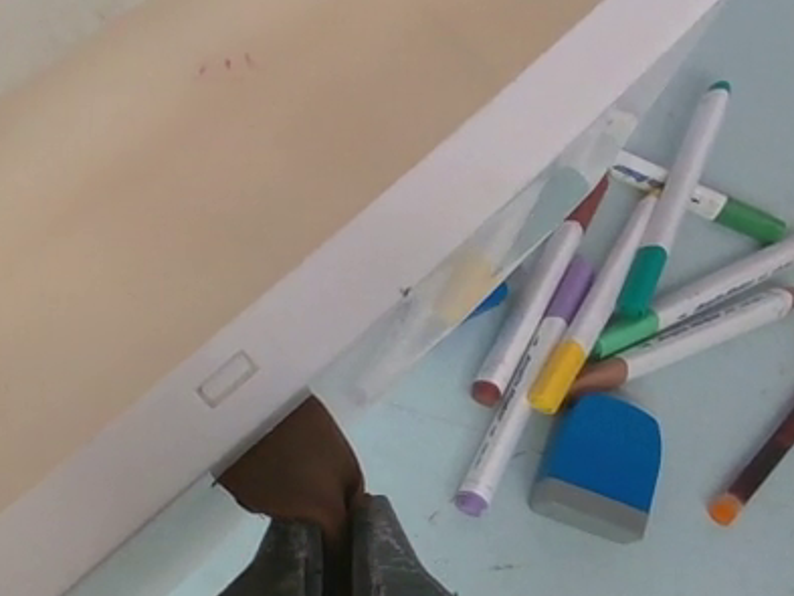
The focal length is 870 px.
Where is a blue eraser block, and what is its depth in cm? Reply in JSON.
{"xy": [594, 489], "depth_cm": 33.9}
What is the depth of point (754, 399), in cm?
38.0
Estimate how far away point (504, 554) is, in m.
0.350
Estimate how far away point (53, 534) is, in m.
0.105
